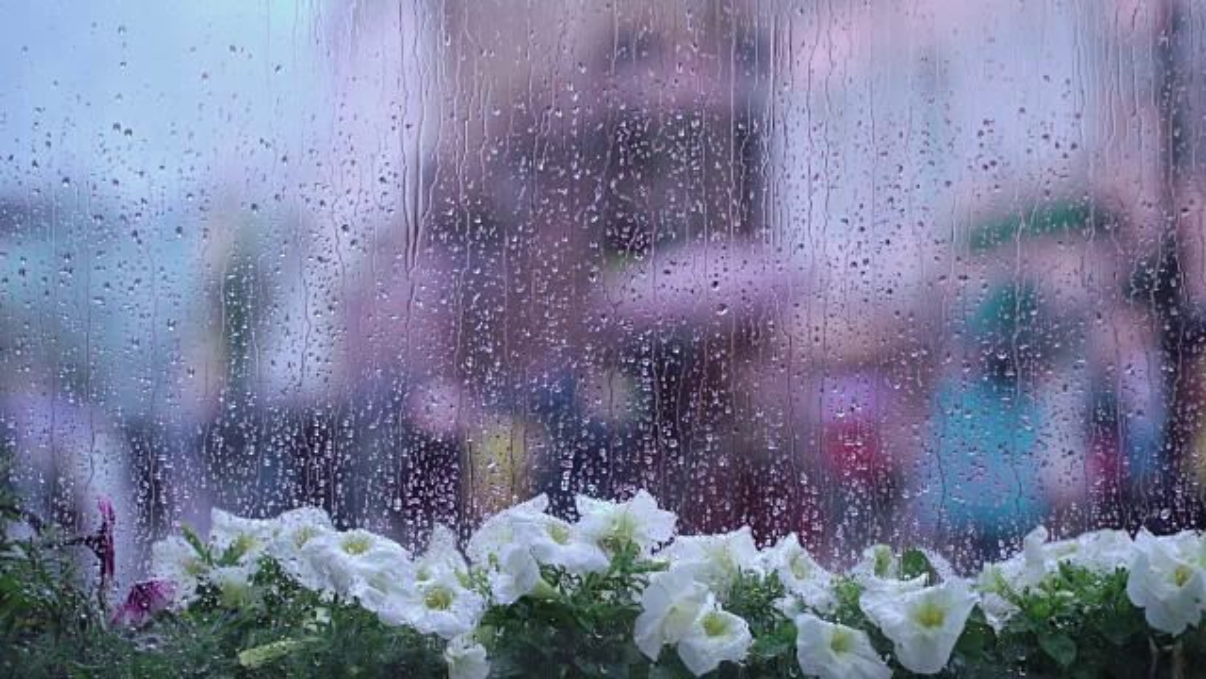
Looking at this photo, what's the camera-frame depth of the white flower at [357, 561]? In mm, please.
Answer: The camera is 1062mm from the white flower at [357, 561].
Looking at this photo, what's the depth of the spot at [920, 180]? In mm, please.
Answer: The camera is 1184mm from the spot at [920, 180].
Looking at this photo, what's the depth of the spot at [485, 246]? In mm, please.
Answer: The camera is 1204mm from the spot at [485, 246].
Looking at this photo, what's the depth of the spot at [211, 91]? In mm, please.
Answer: The camera is 1243mm from the spot at [211, 91].
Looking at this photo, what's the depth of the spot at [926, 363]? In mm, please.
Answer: The camera is 1177mm from the spot at [926, 363].
